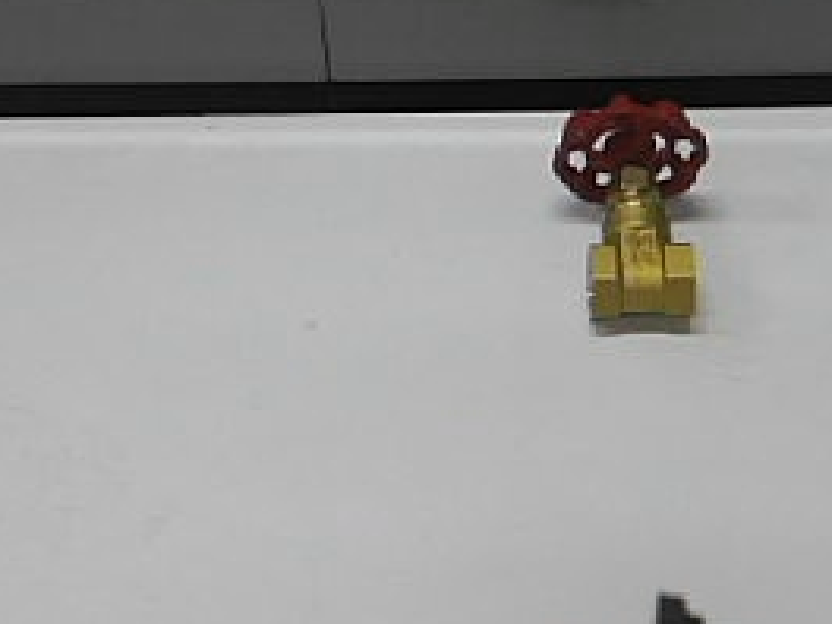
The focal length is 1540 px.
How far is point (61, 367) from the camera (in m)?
0.478
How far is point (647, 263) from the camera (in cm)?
48.6
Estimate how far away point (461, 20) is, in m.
0.566
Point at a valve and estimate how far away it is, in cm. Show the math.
Position in the image: (628, 152)
Opposite edges: (630, 99), (630, 313)
Size in pixels = 313 - 99 = 214 px
Physical size ≈ 7.2 cm
Distance = focal length × physical size / size in pixels = 1540 × 7.2 / 214 = 51.8 cm
